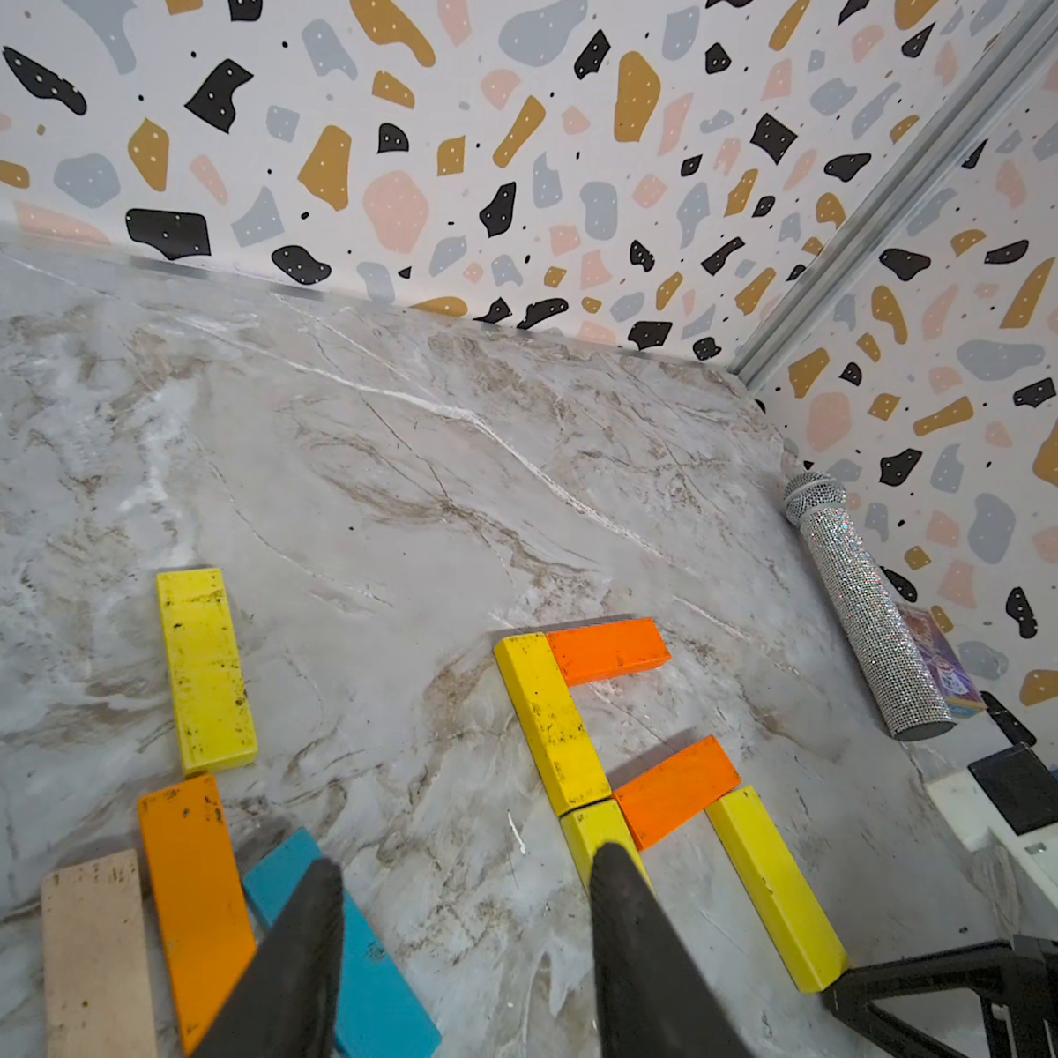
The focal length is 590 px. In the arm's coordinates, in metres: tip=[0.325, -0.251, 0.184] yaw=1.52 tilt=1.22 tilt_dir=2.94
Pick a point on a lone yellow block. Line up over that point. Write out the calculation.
Lone yellow block: at (206, 667)
Spot straight below the gripper: (264, 1009)
Error right in the image ≈ -0.050 m
Error up in the image ≈ 0.111 m
Image right, in the arm's axes = (cos(yaw), sin(yaw)) = (cos(1.52), sin(1.52)) = (0.051, 0.999)
Image up, in the arm's axes = (-sin(yaw), cos(yaw)) = (-0.999, 0.051)
Move = error right × image right + error up × image up = -0.050 × (0.051, 0.999) + 0.111 × (-0.999, 0.051) = (-0.113, -0.044) m
New position = tip + move = (0.325, -0.251) + (-0.113, -0.044) = (0.212, -0.295) m
Distance to move = √((-0.113)² + (-0.044)²) = 0.121 m
Lined up already (within 0.02 m)? 0.121 ≥ 0.02, so no
